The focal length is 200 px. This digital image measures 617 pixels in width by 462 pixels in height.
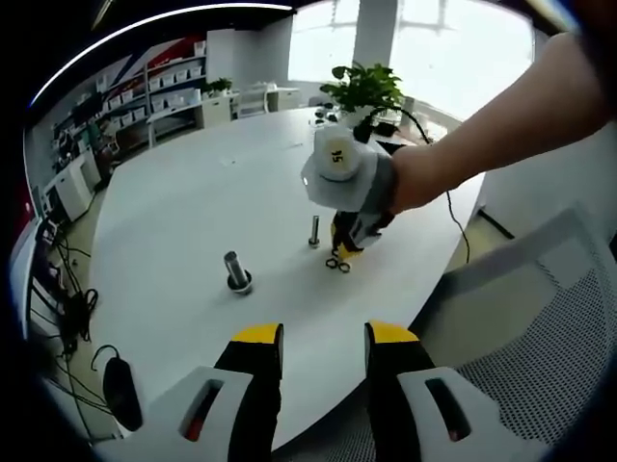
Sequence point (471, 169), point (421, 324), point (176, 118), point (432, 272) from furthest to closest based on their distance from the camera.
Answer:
point (176, 118)
point (432, 272)
point (421, 324)
point (471, 169)

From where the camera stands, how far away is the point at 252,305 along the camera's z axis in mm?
251

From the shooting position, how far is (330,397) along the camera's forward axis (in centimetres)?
17.4

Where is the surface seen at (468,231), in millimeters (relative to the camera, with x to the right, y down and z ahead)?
(1499, -21, 1674)

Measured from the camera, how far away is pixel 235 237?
1.105 ft

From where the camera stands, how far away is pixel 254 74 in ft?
13.028

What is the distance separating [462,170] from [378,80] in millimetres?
926

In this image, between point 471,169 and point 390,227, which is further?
point 390,227

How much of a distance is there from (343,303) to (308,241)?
11.7 centimetres

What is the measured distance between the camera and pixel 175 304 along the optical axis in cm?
23.1

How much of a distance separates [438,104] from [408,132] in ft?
5.420

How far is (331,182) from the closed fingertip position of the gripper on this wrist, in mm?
101

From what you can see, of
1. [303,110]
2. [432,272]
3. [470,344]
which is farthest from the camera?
[303,110]

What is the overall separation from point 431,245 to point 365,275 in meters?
0.164

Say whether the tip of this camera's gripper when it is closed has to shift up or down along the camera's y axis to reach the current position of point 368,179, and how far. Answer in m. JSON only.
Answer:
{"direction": "up", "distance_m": 0.096}

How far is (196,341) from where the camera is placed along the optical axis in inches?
7.91

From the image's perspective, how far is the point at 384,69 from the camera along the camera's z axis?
2.338ft

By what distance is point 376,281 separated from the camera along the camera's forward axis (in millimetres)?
295

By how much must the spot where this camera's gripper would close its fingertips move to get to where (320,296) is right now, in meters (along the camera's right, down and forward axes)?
(0.003, 0.037, 0.146)

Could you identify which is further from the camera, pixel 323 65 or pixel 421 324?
pixel 323 65

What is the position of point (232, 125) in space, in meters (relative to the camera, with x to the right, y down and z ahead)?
(-0.445, -0.552, 0.868)

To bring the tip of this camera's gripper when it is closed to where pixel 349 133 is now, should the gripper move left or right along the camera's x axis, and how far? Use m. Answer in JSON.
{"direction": "right", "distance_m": 0.026}

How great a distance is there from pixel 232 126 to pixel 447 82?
2.500 meters

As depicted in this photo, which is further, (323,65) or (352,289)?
(323,65)

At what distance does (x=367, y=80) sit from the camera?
0.758 meters

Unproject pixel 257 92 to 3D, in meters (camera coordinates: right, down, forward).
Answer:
(-0.974, -2.208, 2.536)

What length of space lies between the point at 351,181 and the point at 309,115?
111.6 centimetres
